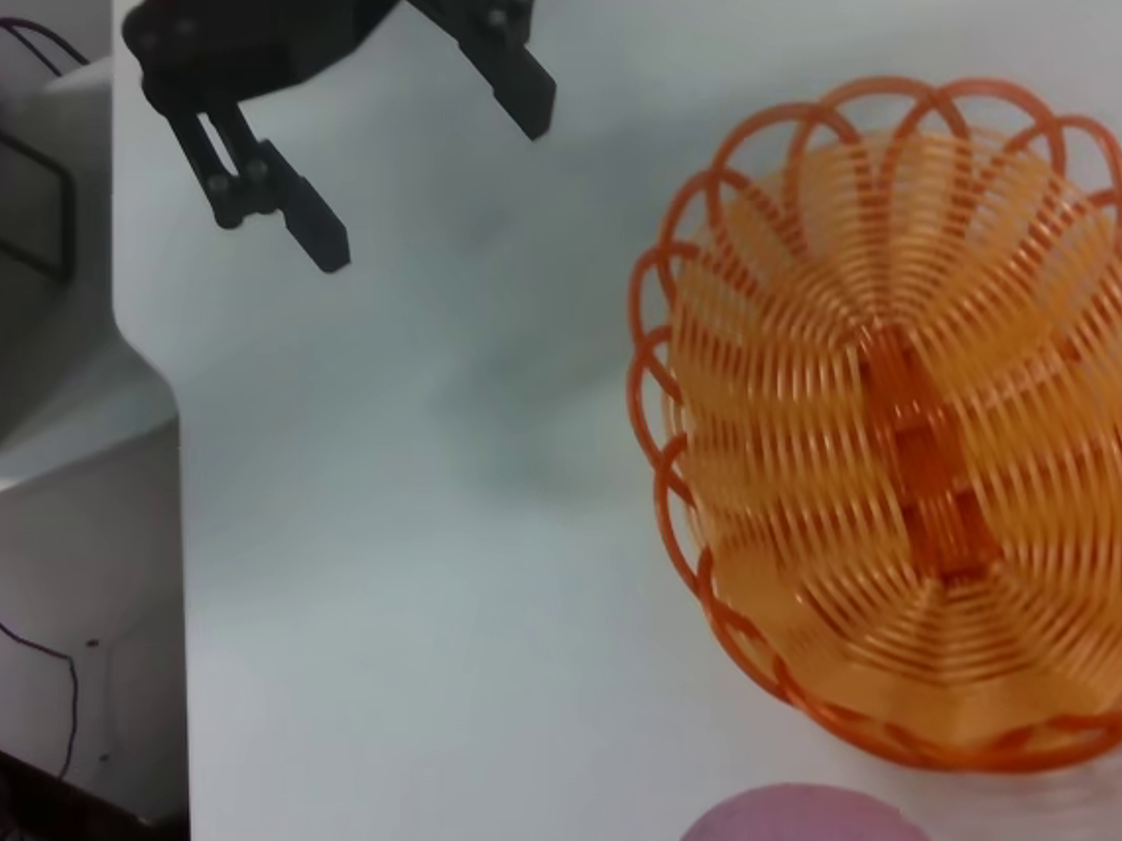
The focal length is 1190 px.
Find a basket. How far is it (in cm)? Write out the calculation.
Pixel: (896, 357)
Endpoints: (889, 77), (889, 757)
Apparent size = 757 − 77 = 680 px
Real size ≈ 16.7 cm
Depth = focal length × real size ÷ apparent size = 1190 × 16.7 ÷ 680 = 29.2 cm
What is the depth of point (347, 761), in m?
0.307
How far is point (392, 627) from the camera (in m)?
0.324
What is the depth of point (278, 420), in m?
0.377
